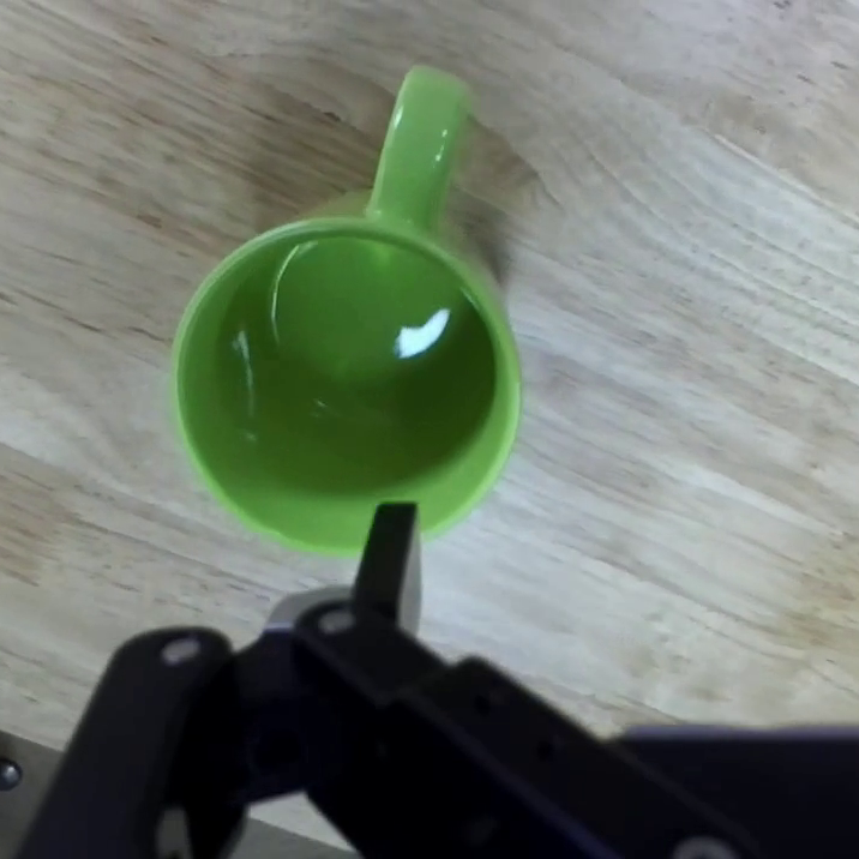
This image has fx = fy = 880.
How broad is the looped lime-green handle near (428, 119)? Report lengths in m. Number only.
0.017
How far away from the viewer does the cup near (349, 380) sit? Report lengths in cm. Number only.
30.6
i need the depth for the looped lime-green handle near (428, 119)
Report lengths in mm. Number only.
213
